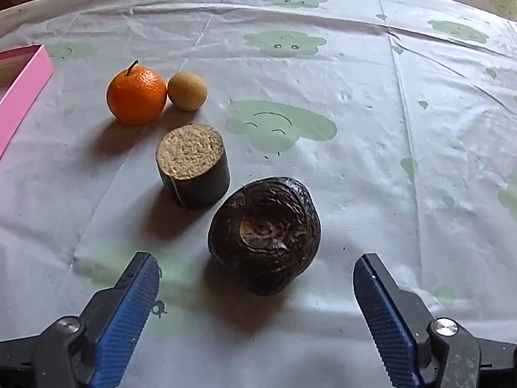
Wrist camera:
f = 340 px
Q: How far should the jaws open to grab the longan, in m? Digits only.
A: 0.027
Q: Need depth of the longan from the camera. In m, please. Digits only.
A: 0.204
